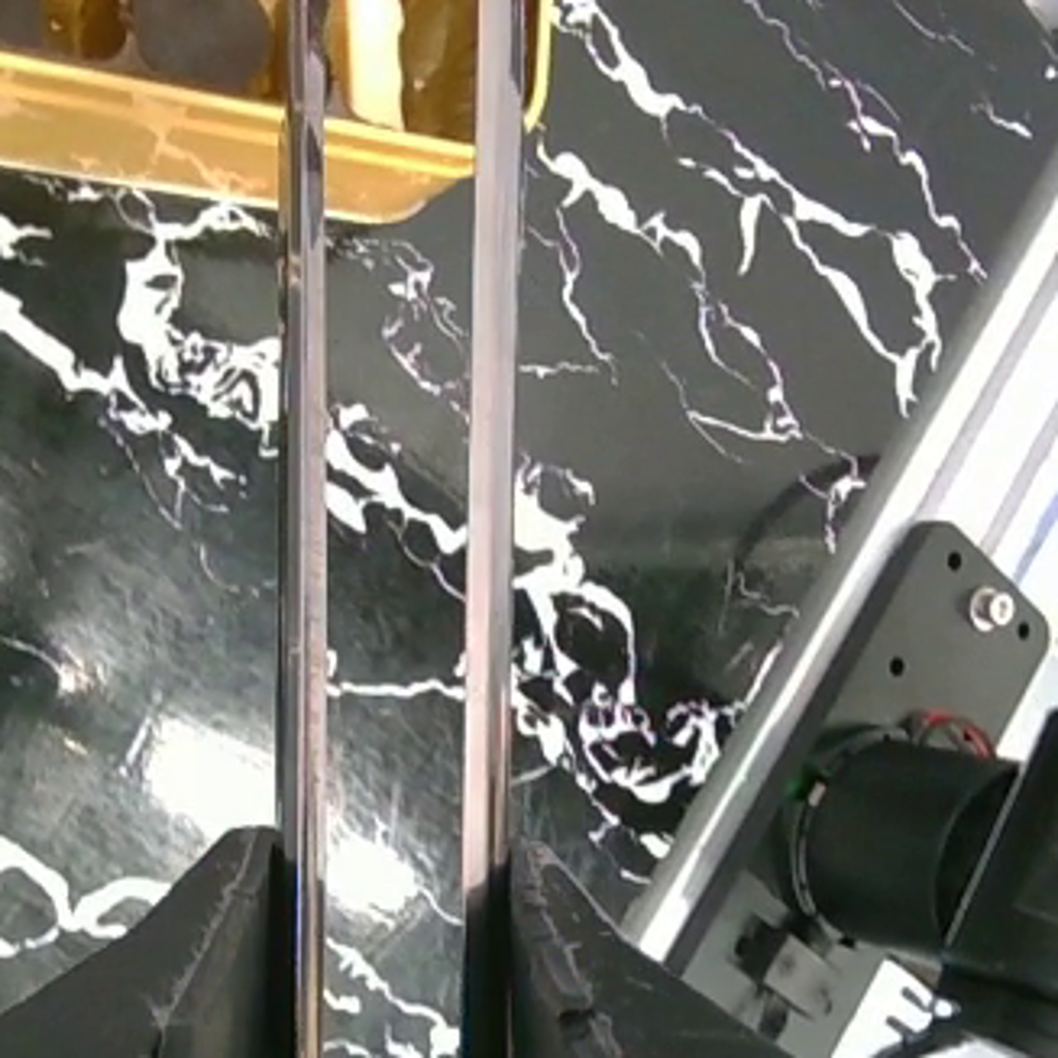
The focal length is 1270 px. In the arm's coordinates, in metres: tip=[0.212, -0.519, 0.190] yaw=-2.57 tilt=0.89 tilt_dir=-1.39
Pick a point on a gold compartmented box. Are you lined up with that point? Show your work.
Gold compartmented box: at (134, 88)
Going straight down, the gripper lands at: (94, 739)
Error right in the image ≈ -0.004 m
Error up in the image ≈ 0.130 m
Image right, in the arm's axes = (cos(yaw), sin(yaw)) = (cos(-2.57), sin(-2.57)) = (-0.841, -0.541)
Image up, in the arm's axes = (-sin(yaw), cos(yaw)) = (0.541, -0.841)
Move = error right × image right + error up × image up = -0.004 × (-0.841, -0.541) + 0.130 × (0.541, -0.841) = (0.074, -0.107) m
Goal = tip + move = (0.212, -0.519) + (0.074, -0.107) = (0.286, -0.626) m
Length of the move = √(0.074² + (-0.107)²) = 0.130 m
Lined up (within 0.02 m)? 0.130 ≥ 0.02, so no
